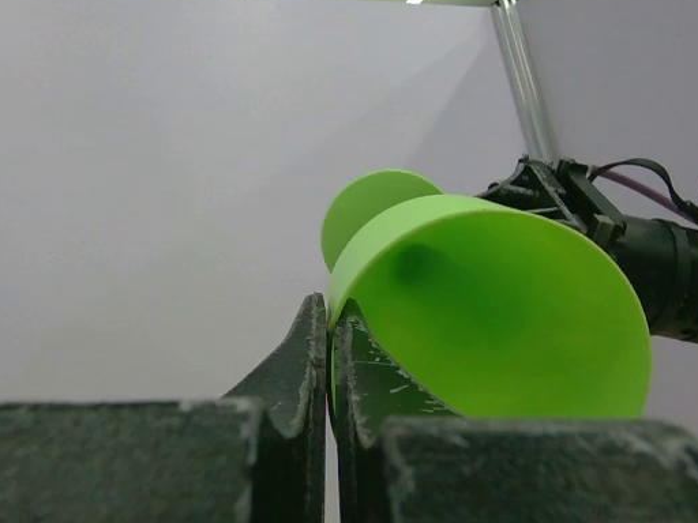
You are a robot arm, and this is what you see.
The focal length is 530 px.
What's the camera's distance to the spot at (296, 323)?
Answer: 0.122 m.
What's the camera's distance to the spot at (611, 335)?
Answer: 0.151 m.
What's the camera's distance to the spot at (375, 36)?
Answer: 0.842 m.
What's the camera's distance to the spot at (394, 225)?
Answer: 0.135 m.
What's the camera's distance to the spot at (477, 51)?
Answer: 0.937 m.
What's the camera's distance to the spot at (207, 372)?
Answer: 0.638 m.
